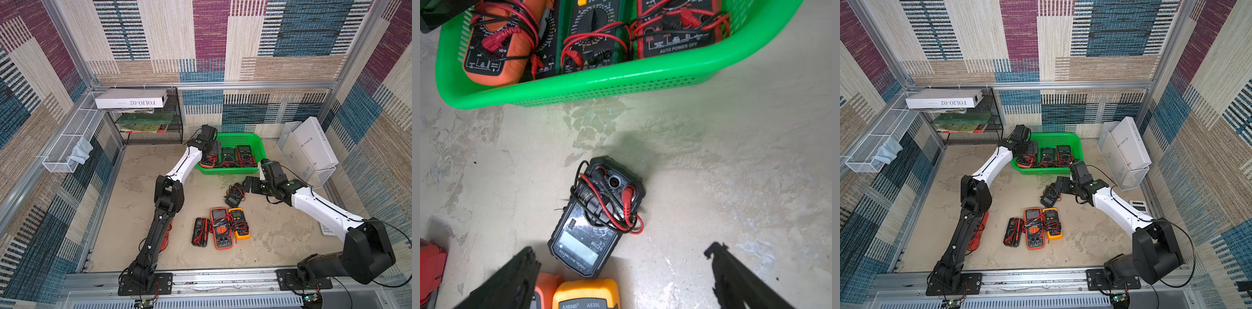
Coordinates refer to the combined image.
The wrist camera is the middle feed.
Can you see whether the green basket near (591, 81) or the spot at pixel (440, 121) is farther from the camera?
the spot at pixel (440, 121)
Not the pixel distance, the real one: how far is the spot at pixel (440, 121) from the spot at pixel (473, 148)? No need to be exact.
roughly 14 cm
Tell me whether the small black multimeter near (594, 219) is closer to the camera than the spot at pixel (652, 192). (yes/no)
yes
